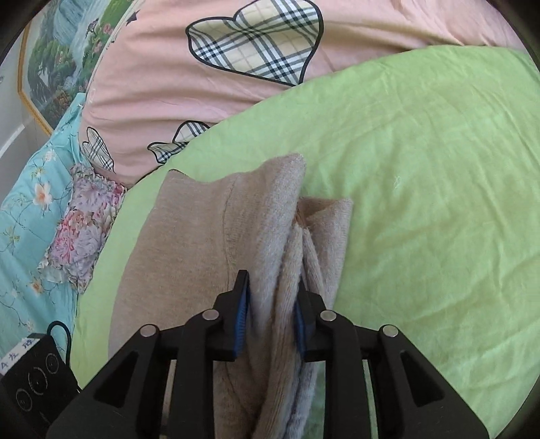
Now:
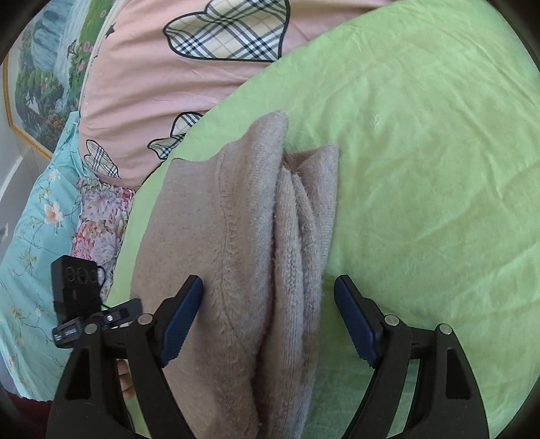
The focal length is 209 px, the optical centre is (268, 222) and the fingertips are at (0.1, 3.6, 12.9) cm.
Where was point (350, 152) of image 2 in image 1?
[363, 211]
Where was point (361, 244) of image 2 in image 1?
[362, 313]
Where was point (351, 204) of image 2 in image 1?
[357, 270]
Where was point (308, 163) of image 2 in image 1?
[320, 218]
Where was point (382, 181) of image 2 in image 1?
[393, 253]
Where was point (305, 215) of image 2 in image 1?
[315, 282]
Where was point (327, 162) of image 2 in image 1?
[340, 222]
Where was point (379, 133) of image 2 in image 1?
[397, 197]
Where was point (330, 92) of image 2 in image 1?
[351, 136]
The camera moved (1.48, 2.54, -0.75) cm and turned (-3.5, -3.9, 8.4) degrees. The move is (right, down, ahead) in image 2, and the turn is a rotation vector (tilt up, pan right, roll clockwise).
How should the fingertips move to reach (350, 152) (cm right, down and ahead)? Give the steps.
Same point in image 1: (363, 211)
Lens distortion: too large to triangulate
Estimated depth ≈ 13.9 cm
Right of the camera ≈ 6.1 cm
Down from the camera ≈ -5.2 cm
Offset = (right, down, depth) - fingertips = (6.1, -5.2, 13.9) - (0.1, 3.6, 12.9) = (6.0, -8.8, 1.0) cm
Is that point where the fingertips would close? no
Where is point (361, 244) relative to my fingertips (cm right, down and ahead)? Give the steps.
Same point in image 1: (362, 313)
Lens distortion: too large to triangulate
Estimated depth ≈ 10.9 cm
Right of the camera ≈ 5.3 cm
Down from the camera ≈ 1.2 cm
Offset = (right, down, depth) - fingertips = (5.3, 1.2, 10.9) - (0.1, 3.6, 12.9) = (5.2, -2.4, -2.0) cm
Is that point where the fingertips would close? no
